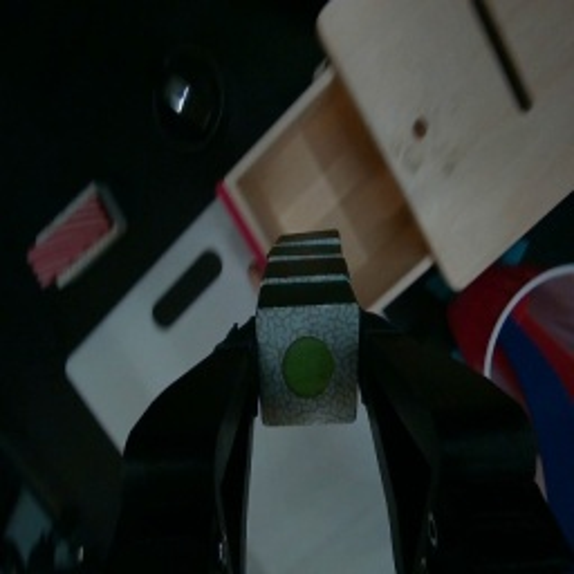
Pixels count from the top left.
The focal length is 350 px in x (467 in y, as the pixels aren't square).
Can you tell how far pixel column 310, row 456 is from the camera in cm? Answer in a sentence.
It's roughly 36.5 cm from the lens.

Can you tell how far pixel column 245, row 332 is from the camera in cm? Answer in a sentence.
It's roughly 12.2 cm from the lens.

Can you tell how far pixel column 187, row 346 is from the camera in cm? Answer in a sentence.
It's roughly 35.6 cm from the lens.

